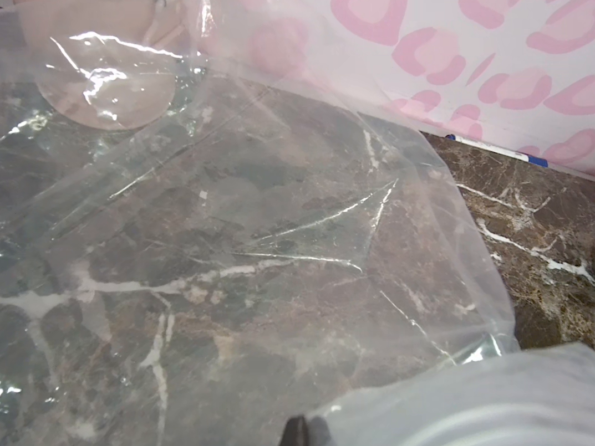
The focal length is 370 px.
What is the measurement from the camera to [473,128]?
43.0 cm

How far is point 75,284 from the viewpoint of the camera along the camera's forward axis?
0.717 feet

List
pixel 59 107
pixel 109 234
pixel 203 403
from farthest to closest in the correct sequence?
pixel 59 107
pixel 109 234
pixel 203 403

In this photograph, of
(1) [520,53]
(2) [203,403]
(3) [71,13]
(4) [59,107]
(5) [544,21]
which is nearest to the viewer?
(3) [71,13]

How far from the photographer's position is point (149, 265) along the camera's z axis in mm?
237

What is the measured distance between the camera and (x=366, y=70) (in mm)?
366

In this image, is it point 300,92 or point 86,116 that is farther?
point 300,92

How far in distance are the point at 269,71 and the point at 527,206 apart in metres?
0.299

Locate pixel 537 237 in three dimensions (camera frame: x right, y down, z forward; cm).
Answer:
(24.8, 1.5, 37.7)

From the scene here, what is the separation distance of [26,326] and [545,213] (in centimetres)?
46.5

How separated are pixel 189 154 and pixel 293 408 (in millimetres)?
181

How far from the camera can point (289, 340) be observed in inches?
9.69

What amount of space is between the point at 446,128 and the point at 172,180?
305 mm

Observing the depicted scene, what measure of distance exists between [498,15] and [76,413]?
409 millimetres

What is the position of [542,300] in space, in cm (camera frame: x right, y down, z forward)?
(23.1, 6.8, 34.2)

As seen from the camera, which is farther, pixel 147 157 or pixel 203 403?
pixel 147 157

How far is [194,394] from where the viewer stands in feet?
0.706

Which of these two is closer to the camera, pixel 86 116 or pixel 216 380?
pixel 216 380

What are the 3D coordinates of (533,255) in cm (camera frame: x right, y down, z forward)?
(23.6, 3.0, 36.3)

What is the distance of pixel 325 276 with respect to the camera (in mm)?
275

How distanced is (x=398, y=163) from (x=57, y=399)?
305 millimetres

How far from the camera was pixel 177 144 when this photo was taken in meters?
0.280

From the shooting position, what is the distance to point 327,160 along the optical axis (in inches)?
12.72
